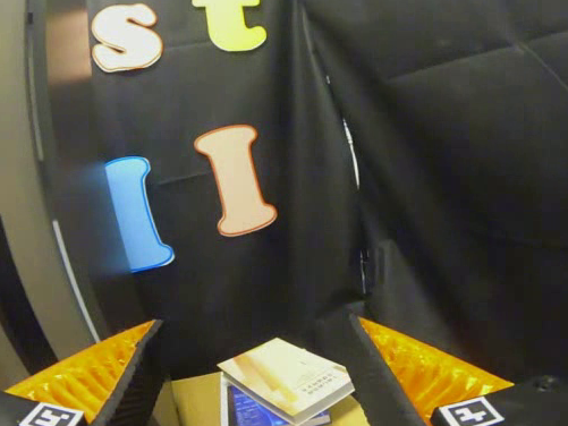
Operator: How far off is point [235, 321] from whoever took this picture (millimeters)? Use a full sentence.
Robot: From the lens, point [235, 321] is about 857 mm away.
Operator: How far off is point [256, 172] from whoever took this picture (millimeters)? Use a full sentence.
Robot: From the lens, point [256, 172] is about 873 mm away.
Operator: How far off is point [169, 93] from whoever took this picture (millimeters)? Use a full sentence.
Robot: From the lens, point [169, 93] is about 764 mm away.
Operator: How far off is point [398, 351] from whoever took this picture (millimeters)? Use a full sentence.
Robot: From the lens, point [398, 351] is about 117 mm away.
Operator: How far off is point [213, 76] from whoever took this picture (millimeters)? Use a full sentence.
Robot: From the lens, point [213, 76] is about 810 mm away.
